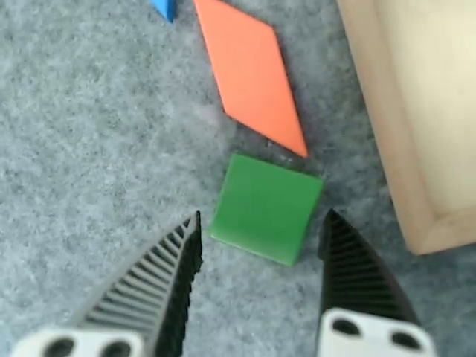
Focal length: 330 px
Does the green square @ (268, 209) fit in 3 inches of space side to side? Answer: Yep.
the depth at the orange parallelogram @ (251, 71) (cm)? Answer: Looks like 12.3 centimetres.
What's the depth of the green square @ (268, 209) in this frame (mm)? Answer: About 126 millimetres.
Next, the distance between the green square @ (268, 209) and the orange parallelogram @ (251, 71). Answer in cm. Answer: 5.2 centimetres or so.
